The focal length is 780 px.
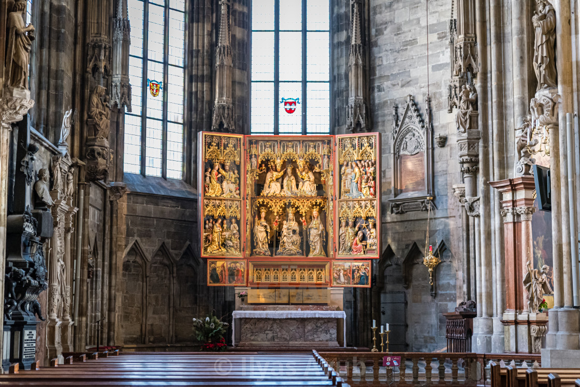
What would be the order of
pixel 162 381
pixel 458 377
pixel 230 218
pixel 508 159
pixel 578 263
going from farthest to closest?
pixel 230 218
pixel 508 159
pixel 458 377
pixel 578 263
pixel 162 381

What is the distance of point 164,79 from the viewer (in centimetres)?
2356

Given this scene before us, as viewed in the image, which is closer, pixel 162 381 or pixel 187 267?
pixel 162 381

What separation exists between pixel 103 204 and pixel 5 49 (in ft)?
29.0

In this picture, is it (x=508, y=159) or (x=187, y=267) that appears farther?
(x=187, y=267)

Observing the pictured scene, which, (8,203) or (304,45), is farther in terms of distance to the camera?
(304,45)

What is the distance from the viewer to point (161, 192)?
22406 millimetres

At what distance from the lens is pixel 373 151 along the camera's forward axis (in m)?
19.9

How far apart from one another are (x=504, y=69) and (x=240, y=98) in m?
9.62

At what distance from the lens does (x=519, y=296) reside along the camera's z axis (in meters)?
15.5

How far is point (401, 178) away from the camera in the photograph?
2300 cm

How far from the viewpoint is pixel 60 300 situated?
53.0 ft

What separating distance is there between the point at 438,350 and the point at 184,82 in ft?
35.8

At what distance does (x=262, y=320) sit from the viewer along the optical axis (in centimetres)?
1958

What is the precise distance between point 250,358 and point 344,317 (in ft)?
29.6

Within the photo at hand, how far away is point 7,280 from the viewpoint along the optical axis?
1184 centimetres

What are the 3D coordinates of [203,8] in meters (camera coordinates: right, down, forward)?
(-2.67, -5.71, 24.09)

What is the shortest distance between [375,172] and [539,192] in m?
7.92

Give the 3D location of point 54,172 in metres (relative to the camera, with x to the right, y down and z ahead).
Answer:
(-4.72, -0.43, 15.65)

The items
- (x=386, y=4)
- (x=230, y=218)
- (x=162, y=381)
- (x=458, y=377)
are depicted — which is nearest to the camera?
(x=162, y=381)

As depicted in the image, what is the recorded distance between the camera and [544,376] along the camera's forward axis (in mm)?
7590

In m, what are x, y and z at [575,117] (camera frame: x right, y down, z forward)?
(4.04, -1.08, 11.06)

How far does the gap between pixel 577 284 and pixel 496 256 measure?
545 cm
